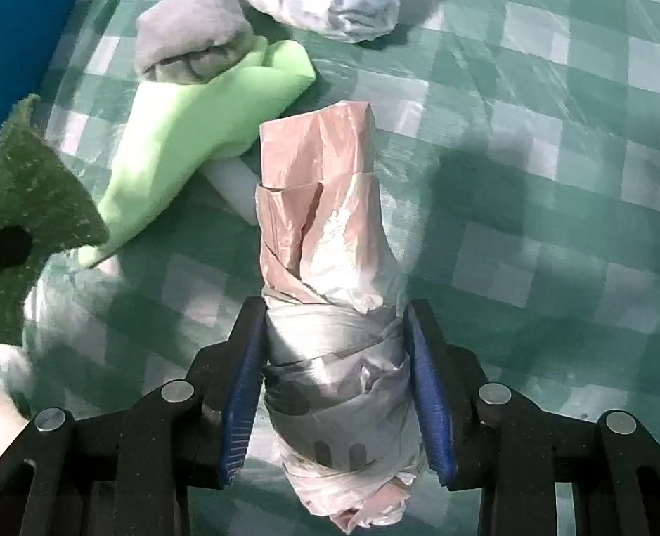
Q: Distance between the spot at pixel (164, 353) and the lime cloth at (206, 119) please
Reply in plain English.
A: About 129 mm.
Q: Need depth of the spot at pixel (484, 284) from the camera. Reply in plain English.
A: That's 186 mm.
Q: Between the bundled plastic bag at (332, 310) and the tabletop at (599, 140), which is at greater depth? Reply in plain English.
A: The more distant is the tabletop.
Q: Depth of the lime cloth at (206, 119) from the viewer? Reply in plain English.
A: About 205 mm.
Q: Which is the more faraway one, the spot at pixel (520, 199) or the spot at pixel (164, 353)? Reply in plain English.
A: The spot at pixel (164, 353) sits farther back.
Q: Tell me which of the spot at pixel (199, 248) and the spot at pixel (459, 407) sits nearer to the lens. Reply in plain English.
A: the spot at pixel (459, 407)
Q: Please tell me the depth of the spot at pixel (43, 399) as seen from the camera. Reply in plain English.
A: Somewhere near 253 mm.
